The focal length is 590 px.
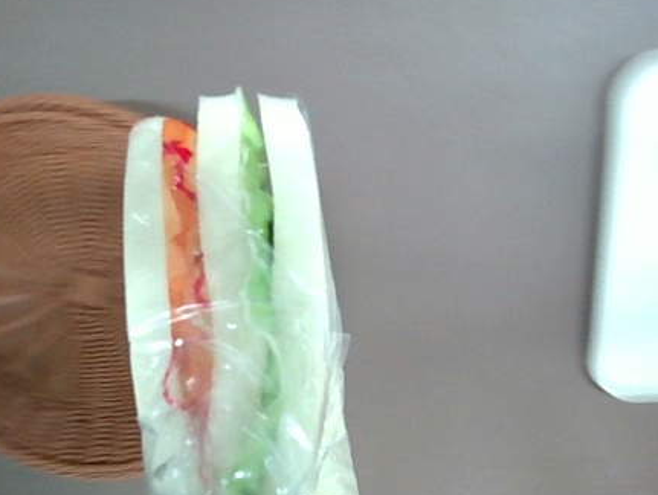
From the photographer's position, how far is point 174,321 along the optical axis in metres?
0.13

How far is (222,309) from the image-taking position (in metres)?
0.13

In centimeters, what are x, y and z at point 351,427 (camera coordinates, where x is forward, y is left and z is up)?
(49.6, -1.9, -15.3)

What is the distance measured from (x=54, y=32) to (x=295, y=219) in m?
0.37

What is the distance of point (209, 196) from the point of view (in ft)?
0.48

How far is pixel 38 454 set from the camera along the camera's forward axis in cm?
45.9

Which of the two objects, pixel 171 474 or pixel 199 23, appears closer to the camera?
pixel 171 474

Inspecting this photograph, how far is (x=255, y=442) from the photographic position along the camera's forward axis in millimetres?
118

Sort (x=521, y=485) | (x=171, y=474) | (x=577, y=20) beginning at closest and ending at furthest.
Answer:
(x=171, y=474)
(x=577, y=20)
(x=521, y=485)

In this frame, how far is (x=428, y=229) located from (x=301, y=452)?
0.34m

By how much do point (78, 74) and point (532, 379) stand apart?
0.42 m

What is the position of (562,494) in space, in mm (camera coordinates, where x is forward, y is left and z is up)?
(504, -204, -215)

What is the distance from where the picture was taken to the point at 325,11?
41.5 centimetres

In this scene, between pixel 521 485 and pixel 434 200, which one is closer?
pixel 434 200

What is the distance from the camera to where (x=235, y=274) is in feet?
0.44

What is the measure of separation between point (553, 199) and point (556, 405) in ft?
0.57

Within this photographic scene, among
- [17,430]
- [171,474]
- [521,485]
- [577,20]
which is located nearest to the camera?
[171,474]

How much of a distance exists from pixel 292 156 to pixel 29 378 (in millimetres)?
424

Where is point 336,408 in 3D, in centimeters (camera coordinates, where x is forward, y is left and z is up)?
(18.3, -0.2, -5.0)

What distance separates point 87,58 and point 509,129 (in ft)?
1.00

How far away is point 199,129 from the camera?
0.516ft

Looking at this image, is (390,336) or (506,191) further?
(390,336)

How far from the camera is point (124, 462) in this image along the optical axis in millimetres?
461
